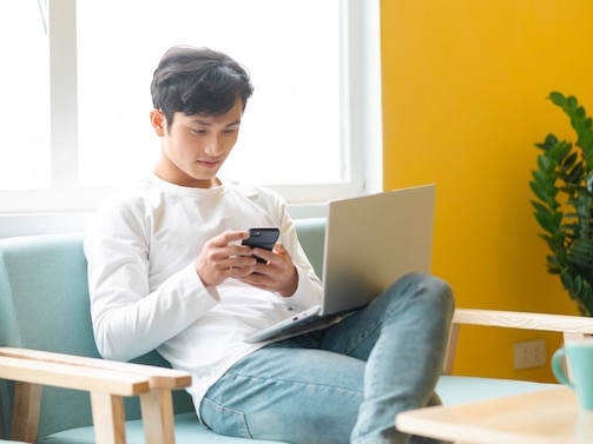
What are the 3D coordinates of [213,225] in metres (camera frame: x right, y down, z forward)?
(-0.18, 0.01, 2.42)

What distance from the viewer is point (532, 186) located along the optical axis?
139 inches

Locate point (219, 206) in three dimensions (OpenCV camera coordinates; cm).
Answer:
(-17, -3, 247)

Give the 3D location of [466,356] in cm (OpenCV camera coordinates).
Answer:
(55, 43, 355)

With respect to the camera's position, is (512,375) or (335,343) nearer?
(335,343)

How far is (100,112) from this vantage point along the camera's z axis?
109 inches

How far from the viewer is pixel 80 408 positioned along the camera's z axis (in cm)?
231

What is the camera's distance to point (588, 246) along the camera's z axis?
344cm

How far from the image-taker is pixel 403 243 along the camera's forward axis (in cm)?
223

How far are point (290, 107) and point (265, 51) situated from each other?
0.18 m

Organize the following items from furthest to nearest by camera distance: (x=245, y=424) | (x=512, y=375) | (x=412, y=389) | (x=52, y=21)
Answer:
(x=512, y=375), (x=52, y=21), (x=245, y=424), (x=412, y=389)

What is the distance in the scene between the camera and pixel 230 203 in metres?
2.50

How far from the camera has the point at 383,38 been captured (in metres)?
3.25

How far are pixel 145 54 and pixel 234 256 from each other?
0.89 meters

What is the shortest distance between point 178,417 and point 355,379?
551 millimetres

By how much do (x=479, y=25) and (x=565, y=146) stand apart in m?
0.48

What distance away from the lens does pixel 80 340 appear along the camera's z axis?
7.67ft

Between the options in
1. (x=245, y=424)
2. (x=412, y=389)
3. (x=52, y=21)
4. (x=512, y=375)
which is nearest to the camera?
(x=412, y=389)

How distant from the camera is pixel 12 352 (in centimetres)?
220

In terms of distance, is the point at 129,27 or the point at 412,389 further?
the point at 129,27

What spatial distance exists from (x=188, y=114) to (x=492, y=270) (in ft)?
5.16

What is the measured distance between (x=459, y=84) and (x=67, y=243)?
156cm

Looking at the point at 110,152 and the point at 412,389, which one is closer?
the point at 412,389
